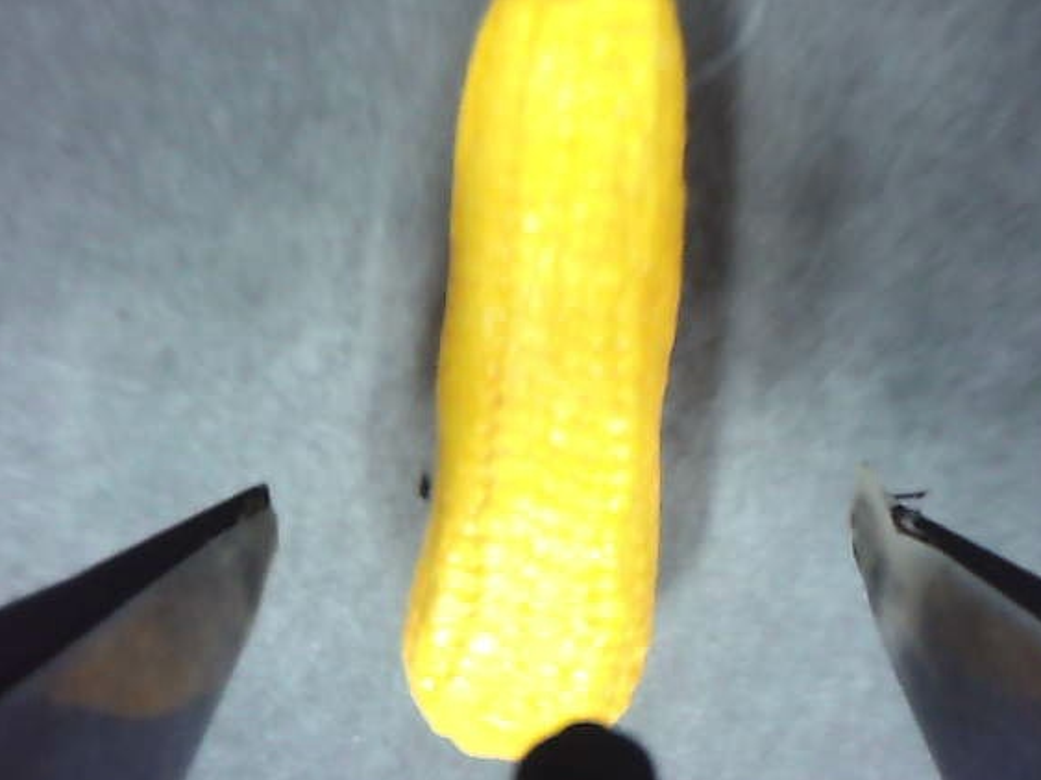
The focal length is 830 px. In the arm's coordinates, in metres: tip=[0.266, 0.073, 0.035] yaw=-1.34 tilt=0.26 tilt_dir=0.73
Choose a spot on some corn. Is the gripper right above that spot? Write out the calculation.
Corn: pixel (550, 370)
Where the gripper would land: (572, 509)
Gap right in the image ≈ -0.003 m
Gap up in the image ≈ 0.022 m
Image right, in the arm's axes = (cos(yaw), sin(yaw)) = (cos(-1.34), sin(-1.34)) = (0.229, -0.973)
Image up, in the arm's axes = (-sin(yaw), cos(yaw)) = (0.973, 0.229)
Move = gap right * image right + gap up * image up = -0.003 * (0.229, -0.973) + 0.022 * (0.973, 0.229) = (0.021, 0.008) m
Target = tip + move = (0.266, 0.073) + (0.021, 0.008) = (0.287, 0.081) m
Length of the move = sqrt(0.021^2 + 0.008^2) = 0.022 m
Lined up (within 0.02 m)? 0.022 >= 0.02, so no
